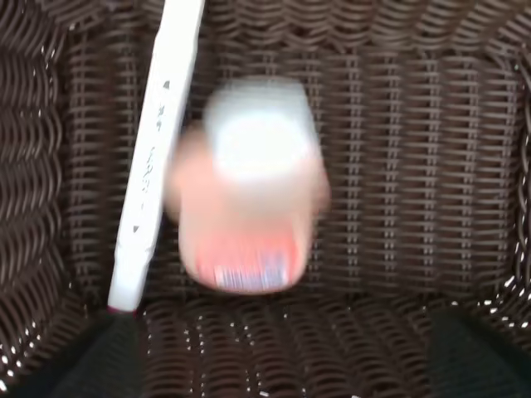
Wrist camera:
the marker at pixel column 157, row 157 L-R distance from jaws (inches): left 2.1
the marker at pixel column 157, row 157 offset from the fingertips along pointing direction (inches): 4.4
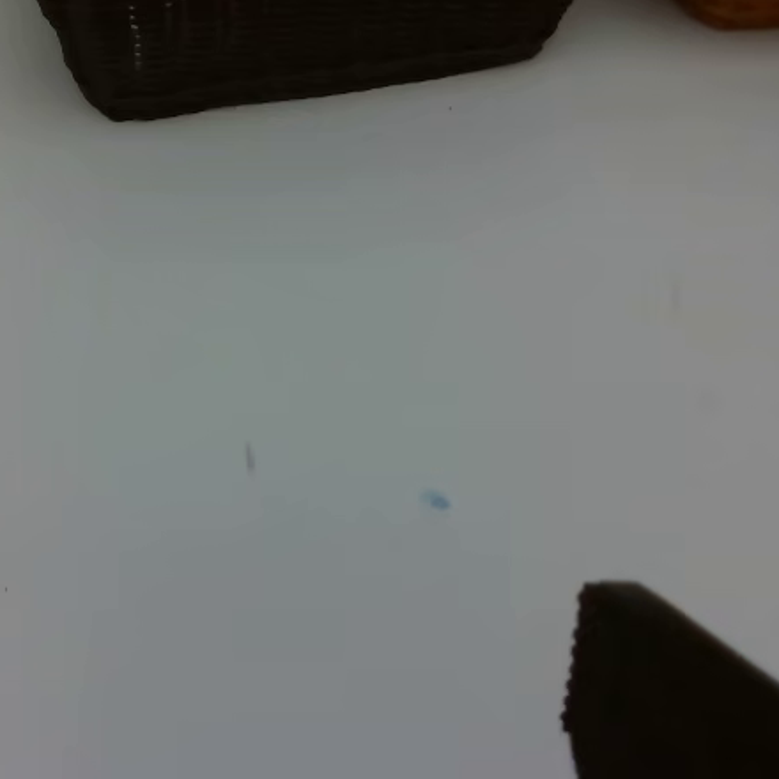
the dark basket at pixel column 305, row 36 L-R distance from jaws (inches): right 1.1
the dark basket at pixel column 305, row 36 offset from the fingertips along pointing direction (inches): 16.6
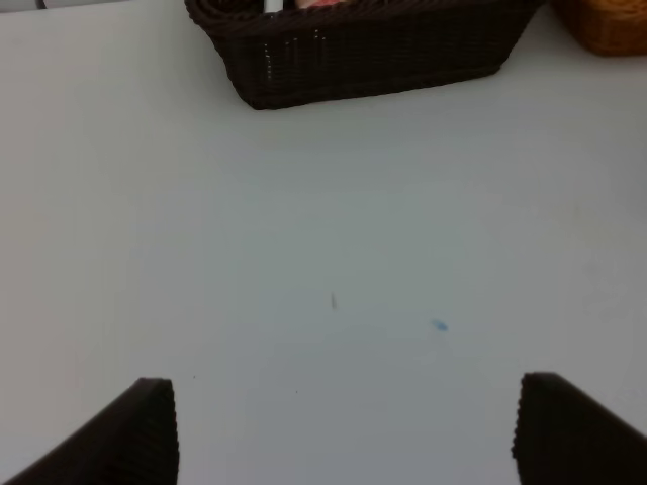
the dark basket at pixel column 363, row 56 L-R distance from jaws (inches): right 1.1
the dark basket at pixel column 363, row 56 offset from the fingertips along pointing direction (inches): 16.4
